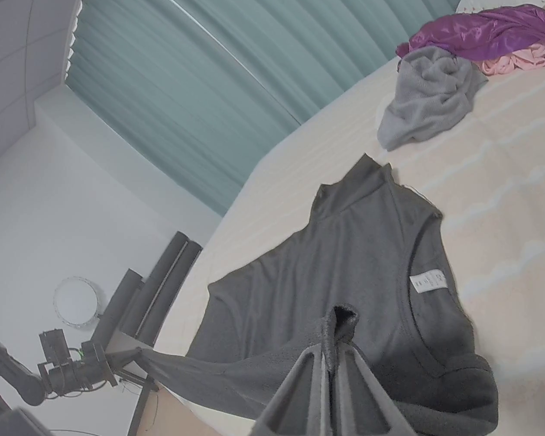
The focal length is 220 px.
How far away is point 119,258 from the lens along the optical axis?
2.098 metres

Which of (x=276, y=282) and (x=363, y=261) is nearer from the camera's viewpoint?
(x=363, y=261)

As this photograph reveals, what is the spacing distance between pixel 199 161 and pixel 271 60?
1309 millimetres

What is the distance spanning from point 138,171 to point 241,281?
256.8 centimetres

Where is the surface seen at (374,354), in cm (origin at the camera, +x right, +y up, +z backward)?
(8.8, -12.5, -16.7)

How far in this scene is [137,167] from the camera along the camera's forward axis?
2487 millimetres

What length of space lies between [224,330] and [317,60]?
162.1 centimetres

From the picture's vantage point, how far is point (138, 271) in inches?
85.22

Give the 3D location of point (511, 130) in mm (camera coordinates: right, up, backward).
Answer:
(294, 122, -173)

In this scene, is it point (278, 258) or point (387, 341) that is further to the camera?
point (278, 258)

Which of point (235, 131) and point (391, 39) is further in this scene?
point (235, 131)

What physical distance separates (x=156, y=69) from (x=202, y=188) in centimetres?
136.5

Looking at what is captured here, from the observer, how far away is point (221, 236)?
0.991m

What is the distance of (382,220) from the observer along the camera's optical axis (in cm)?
27.2

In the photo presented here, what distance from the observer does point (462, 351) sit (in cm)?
10.7

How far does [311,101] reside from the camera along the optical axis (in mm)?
1554

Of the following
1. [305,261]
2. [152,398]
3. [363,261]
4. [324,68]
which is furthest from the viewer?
[152,398]

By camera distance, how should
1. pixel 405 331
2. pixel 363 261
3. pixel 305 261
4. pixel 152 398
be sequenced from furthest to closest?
pixel 152 398, pixel 305 261, pixel 363 261, pixel 405 331

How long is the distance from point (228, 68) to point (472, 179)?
6.129 ft

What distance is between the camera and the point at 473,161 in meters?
0.202

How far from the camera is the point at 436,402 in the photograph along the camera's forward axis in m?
0.095

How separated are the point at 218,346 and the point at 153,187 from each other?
256.1 centimetres

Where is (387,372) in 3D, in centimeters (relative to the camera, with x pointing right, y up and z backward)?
(9.0, -13.0, -14.5)
